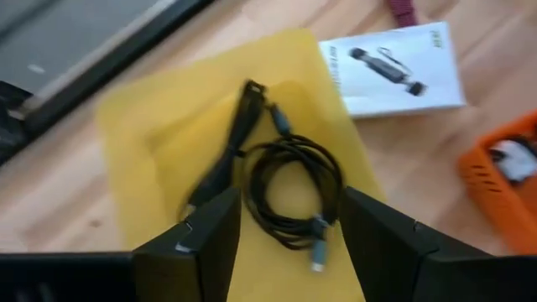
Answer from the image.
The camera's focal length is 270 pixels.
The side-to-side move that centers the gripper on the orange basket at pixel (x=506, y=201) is 17 cm to the right.
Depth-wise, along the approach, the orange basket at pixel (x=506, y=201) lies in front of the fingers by 9 cm.
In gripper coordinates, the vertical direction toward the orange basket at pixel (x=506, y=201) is down.
